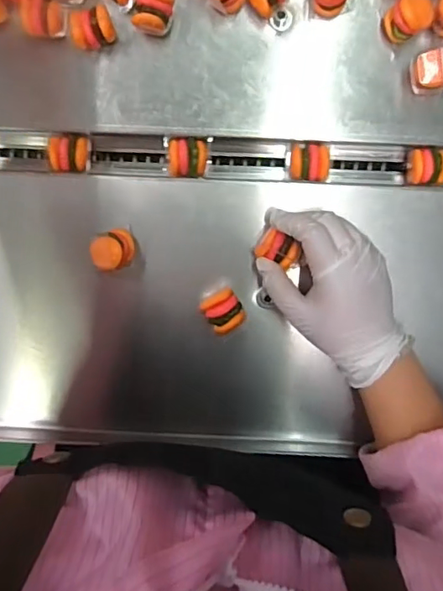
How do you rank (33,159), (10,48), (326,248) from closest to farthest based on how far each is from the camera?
(326,248) < (10,48) < (33,159)

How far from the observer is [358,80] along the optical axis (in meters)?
0.434

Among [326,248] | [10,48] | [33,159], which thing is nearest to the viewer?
[326,248]

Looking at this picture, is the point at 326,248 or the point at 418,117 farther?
the point at 418,117

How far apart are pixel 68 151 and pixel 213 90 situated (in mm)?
131

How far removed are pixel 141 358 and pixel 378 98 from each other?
30.9 centimetres

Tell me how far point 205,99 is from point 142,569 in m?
0.347

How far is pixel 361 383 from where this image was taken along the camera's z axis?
415 millimetres

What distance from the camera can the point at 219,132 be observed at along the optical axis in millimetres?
435

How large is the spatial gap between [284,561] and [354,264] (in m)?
0.208

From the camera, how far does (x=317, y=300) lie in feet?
1.331

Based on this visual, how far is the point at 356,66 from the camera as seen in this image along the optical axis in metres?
0.432

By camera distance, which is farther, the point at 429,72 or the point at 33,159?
the point at 33,159

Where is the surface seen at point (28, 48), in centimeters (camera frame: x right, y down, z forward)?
(-16.1, -20.6, 42.6)

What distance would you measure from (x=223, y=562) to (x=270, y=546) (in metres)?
0.046

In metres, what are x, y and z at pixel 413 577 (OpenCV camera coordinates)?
(0.095, 0.139, 0.272)

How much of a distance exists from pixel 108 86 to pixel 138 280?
16.4cm

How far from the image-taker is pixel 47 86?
1.424ft

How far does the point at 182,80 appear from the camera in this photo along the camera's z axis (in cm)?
42.7

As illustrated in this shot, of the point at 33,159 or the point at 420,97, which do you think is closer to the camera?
the point at 420,97

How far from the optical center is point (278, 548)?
28.4cm

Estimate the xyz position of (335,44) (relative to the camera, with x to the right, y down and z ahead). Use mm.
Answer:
(95, -211, 429)

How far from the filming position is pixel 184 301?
46.9 cm
